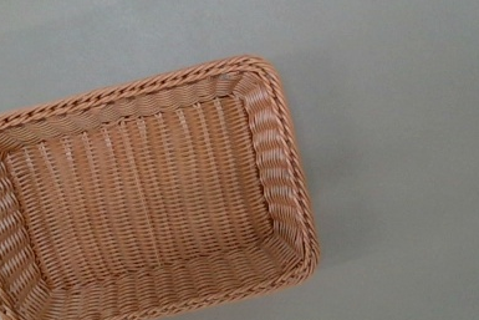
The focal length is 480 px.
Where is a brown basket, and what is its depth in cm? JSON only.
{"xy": [149, 198], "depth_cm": 54.7}
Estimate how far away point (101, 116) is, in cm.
50.9
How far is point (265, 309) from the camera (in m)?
0.571
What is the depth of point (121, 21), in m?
0.525
